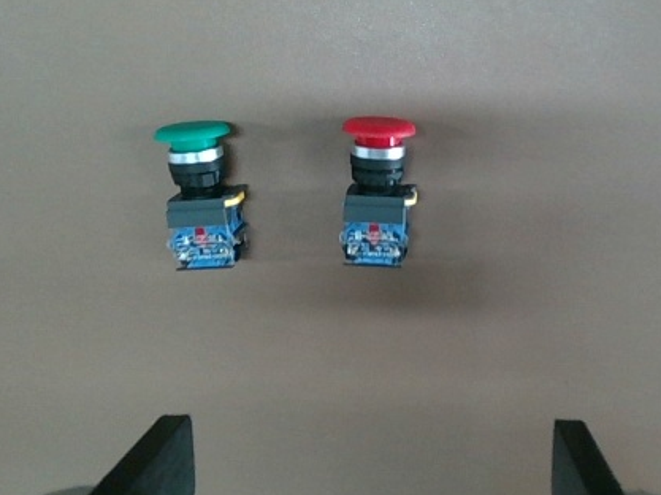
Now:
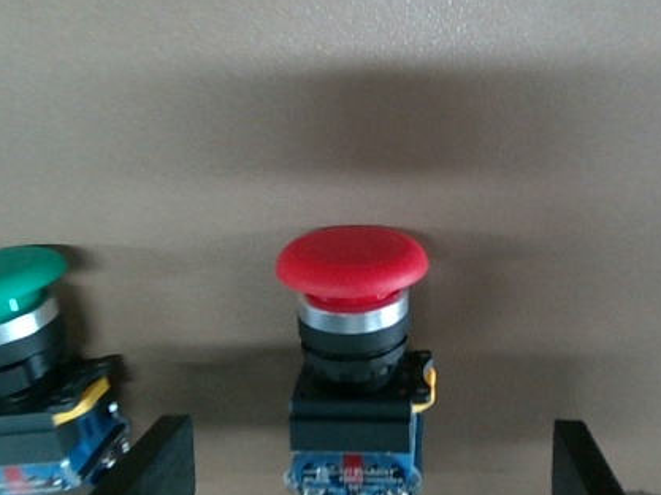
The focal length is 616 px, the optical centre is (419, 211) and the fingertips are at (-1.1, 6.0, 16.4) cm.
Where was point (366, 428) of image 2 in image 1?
[382, 210]
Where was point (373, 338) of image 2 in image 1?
[387, 163]
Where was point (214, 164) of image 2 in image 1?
[309, 80]
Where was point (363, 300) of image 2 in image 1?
[384, 140]
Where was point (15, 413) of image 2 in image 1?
[205, 198]
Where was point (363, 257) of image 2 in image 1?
[384, 124]
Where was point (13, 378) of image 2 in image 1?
[207, 179]
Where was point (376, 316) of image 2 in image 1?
[389, 152]
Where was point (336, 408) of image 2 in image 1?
[367, 199]
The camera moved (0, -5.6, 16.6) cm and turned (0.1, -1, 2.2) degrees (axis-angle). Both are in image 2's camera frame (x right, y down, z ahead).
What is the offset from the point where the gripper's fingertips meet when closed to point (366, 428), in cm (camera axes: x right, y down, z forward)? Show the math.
Same point in image 1: (382, 210)
Lens distortion: small
Without the rotation = (382, 210) rotated by (-0.1, 1, -2.2) degrees = (393, 212)
Parallax in y = 212 - 428 = -216 px
Pixels from centre = 212 - 211 = 1 px
Depth = (focal length · move down - pixels from centre · move ahead) / parallax = (616 · (-5.6) - 1 · 16.6) / (-216) = (-3449.6 - 16.6) / (-216) = -3466.2 / (-216) = 16.0 cm
Right of the camera = (x - centre x) · depth / focal length = (366 - 419) · 16.0 / 616 = -1.4 cm
Down from the camera = (y - centre y) · depth / focal length = (428 - 211) · 16.0 / 616 = 5.6 cm
Offset = (right, down, depth) - fingertips = (-1.4, 5.6, 16.0) - (-1.1, 6.0, 16.4) = (-0.3, -0.4, -0.4) cm
Would the fingertips close on that exact spot? yes
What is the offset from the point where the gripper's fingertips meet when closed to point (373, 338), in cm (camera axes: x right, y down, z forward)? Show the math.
Same point in image 1: (387, 163)
Lens distortion: small
Without the rotation = (387, 163) rotated by (-0.1, 1, -2.2) degrees = (396, 165)
Parallax in y = 165 - 338 = -173 px
Pixels from centre = 165 - 211 = -46 px
Depth = (focal length · move down - pixels from centre · move ahead) / parallax = (616 · (-5.6) - (-46) · 16.6) / (-173) = (-3449.6 - (-763.6)) / (-173) = -2686 / (-173) = 15.5 cm
Right of the camera = (x - centre x) · depth / focal length = (373 - 419) · 15.5 / 616 = -1.2 cm
Down from the camera = (y - centre y) · depth / focal length = (338 - 211) · 15.5 / 616 = 3.2 cm
Offset = (right, down, depth) - fingertips = (-1.2, 3.2, 15.5) - (-1.1, 6.0, 16.4) = (-0.1, -2.8, -0.9) cm
Would the fingertips close on that exact spot? no
